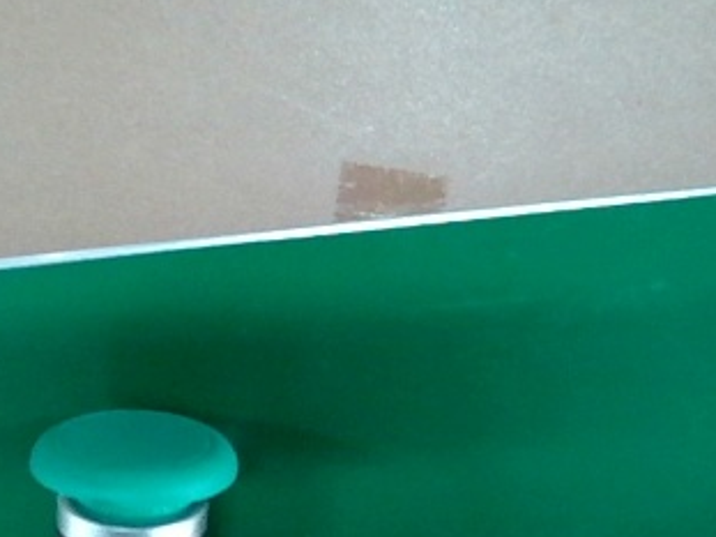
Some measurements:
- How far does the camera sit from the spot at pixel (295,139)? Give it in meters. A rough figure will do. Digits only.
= 0.25
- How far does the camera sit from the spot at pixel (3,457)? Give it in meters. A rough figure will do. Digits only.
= 0.18
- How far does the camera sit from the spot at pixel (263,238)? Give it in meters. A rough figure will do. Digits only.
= 0.18
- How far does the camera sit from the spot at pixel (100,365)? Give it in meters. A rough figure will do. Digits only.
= 0.18
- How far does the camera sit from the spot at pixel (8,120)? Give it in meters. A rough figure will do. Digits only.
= 0.25
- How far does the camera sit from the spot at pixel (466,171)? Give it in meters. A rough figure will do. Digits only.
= 0.25
